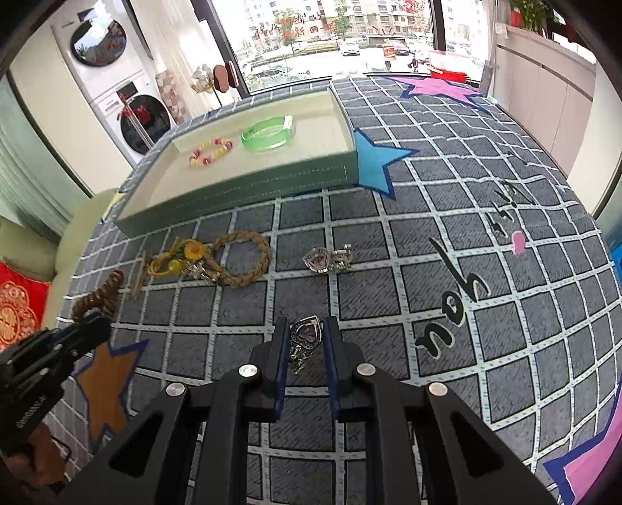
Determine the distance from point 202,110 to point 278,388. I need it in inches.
About 84.8 inches.
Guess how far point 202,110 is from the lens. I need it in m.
Approximately 1.549 metres.
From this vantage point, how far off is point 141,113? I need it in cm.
Somewhere near 111.8 centimetres.
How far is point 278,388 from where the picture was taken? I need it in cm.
It's 7.1 centimetres away.
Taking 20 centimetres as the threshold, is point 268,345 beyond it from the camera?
No
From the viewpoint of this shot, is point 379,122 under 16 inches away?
Yes
